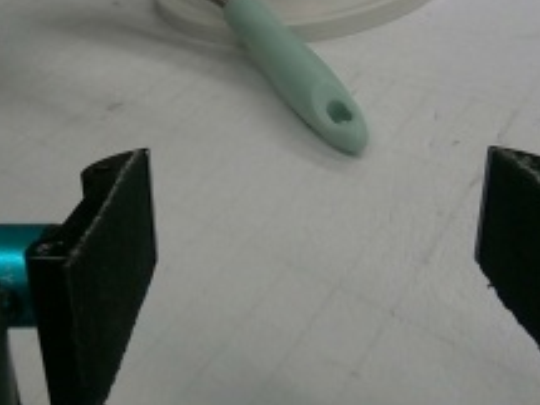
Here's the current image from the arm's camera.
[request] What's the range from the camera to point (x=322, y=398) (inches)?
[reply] 6.4 in
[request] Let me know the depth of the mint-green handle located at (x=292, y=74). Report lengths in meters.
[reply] 0.251 m
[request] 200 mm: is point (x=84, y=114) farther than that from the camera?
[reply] yes
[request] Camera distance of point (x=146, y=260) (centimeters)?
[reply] 10.1 cm
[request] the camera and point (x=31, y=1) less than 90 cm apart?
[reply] yes
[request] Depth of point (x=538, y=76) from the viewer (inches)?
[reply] 10.0 in
